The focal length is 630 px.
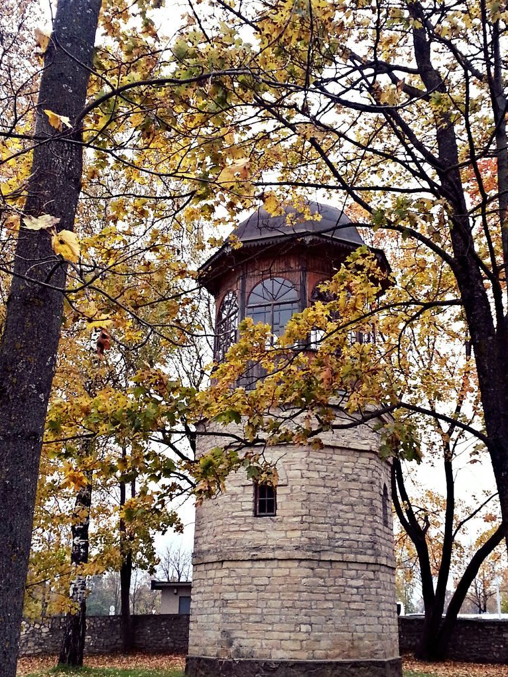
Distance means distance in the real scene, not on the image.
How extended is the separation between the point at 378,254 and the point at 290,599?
6.82 m

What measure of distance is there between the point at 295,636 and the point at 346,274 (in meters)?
7.36

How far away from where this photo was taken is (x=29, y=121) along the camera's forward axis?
7.11 metres

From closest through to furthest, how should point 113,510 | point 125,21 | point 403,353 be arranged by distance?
point 125,21
point 403,353
point 113,510

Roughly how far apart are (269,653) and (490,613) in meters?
65.3

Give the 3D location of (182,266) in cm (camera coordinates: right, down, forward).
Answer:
(-63, -64, 560)

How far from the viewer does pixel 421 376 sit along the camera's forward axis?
10.9 m

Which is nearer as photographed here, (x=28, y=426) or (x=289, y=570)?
(x=28, y=426)

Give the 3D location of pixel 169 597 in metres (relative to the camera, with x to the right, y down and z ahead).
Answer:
(-3.51, 10.73, 26.75)

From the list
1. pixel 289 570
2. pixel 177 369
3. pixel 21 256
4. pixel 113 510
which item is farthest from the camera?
pixel 177 369

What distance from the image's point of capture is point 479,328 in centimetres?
630

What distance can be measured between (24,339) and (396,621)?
12.1 m

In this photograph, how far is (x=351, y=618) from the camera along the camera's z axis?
12.0 meters

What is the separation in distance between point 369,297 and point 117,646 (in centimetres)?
1960

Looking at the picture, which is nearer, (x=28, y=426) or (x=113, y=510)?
(x=28, y=426)

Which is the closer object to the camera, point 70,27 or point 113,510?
point 70,27

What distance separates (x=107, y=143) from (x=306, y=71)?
63.0 inches

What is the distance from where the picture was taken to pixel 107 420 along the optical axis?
5405 millimetres

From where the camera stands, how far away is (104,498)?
21208 mm

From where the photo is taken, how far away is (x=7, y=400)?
3.14 meters

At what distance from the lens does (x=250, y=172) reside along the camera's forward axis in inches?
188

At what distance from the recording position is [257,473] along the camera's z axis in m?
5.95

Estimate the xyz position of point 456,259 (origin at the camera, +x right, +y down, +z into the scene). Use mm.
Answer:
(2117, -826, 6562)
